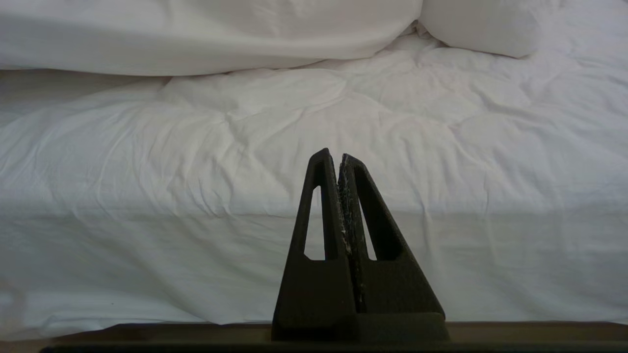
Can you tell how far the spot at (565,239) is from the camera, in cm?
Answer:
About 38.0 centimeters
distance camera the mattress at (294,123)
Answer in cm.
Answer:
About 42.3 centimeters
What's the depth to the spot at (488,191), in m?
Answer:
About 0.371 meters
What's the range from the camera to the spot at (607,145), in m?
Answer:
About 0.387 meters
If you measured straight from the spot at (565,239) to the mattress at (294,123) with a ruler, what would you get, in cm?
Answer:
About 36.3 centimeters
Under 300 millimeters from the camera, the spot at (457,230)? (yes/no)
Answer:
No
